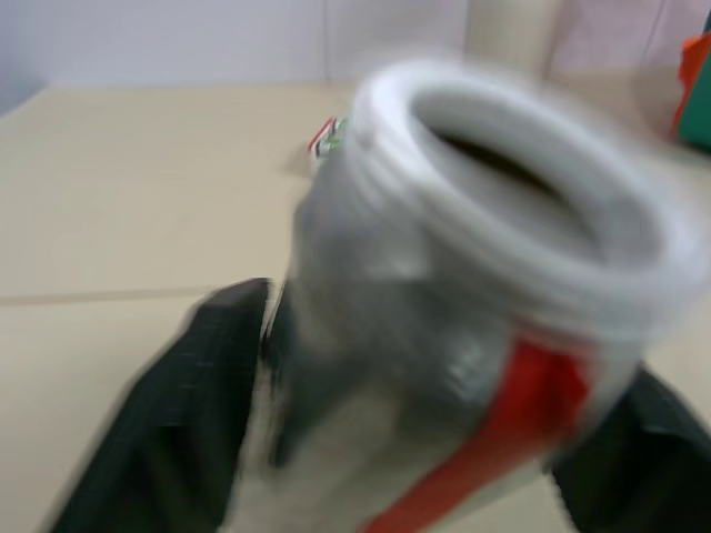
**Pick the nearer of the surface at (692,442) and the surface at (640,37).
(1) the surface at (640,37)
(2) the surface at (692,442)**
2

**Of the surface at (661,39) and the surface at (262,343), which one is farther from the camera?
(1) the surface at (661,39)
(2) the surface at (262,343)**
1

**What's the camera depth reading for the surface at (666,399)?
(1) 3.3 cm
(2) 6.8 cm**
2

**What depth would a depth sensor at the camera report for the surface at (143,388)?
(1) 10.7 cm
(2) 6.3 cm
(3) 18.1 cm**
2

